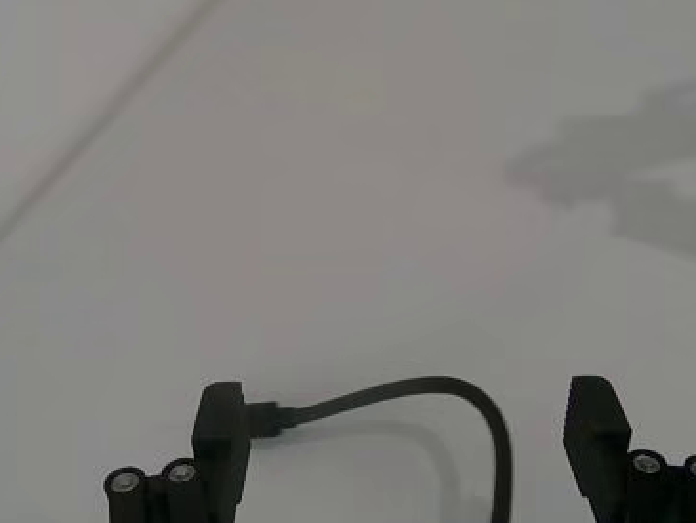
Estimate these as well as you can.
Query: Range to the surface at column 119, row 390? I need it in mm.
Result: Its depth is about 340mm.
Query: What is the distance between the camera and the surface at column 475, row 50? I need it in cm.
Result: Its depth is about 43.0cm.
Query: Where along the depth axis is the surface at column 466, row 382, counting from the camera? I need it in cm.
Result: Somewhere near 29.1cm.
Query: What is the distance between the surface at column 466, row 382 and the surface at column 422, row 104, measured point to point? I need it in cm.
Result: My estimate is 17.8cm.
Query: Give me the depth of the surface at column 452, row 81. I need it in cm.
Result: Its depth is about 41.7cm.
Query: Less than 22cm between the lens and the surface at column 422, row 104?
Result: no
